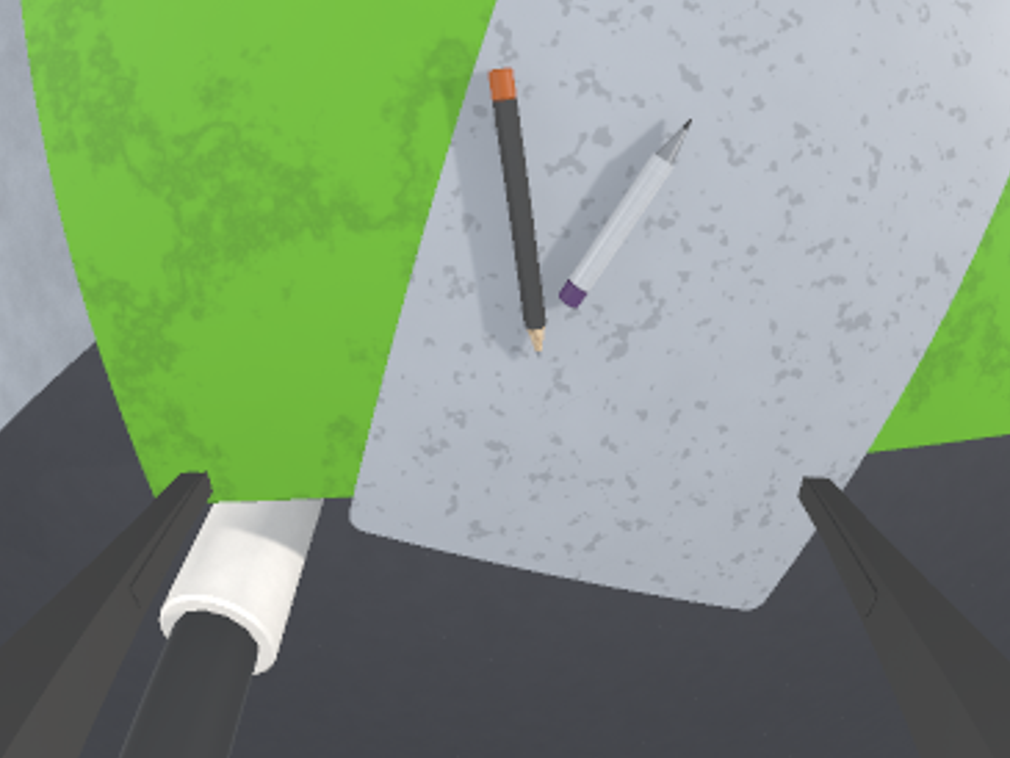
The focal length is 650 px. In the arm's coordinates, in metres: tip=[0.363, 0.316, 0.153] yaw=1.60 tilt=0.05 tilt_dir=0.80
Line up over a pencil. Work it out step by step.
Pencil: at (518, 203)
Where the gripper would land: (492, 213)
Error right in the picture: about 0.011 m
Error up in the picture: about 0.007 m
Picture right, in the arm's axes = (cos(yaw), sin(yaw)) = (cos(1.60), sin(1.60)) = (-0.029, 1.000)
Picture up, in the arm's axes = (-sin(yaw), cos(yaw)) = (-1.000, -0.029)
Move = error right * picture right + error up * picture up = 0.011 * (-0.029, 1.000) + 0.007 * (-1.000, -0.029) = (-0.007, 0.011) m
Target = tip + move = (0.363, 0.316) + (-0.007, 0.011) = (0.356, 0.327) m
Distance to move = sqrt((-0.007)^2 + 0.011^2) = 0.013 m
Lined up already (within 0.02 m)? 0.013 < 0.02, so yes
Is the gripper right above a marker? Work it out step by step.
Marker: at (621, 219)
Where the gripper would land: (492, 213)
Error right in the picture: about 0.058 m
Error up in the picture: about 0.000 m
Picture right, in the arm's axes = (cos(yaw), sin(yaw)) = (cos(1.60), sin(1.60)) = (-0.029, 1.000)
Picture up, in the arm's axes = (-sin(yaw), cos(yaw)) = (-1.000, -0.029)
Move = error right * picture right + error up * picture up = 0.058 * (-0.029, 1.000) + 0.000 * (-1.000, -0.029) = (-0.002, 0.058) m
Target = tip + move = (0.363, 0.316) + (-0.002, 0.058) = (0.361, 0.374) m
Distance to move = sqrt((-0.002)^2 + 0.058^2) = 0.058 m
Lined up (within 0.02 m)? 0.058 >= 0.02, so no
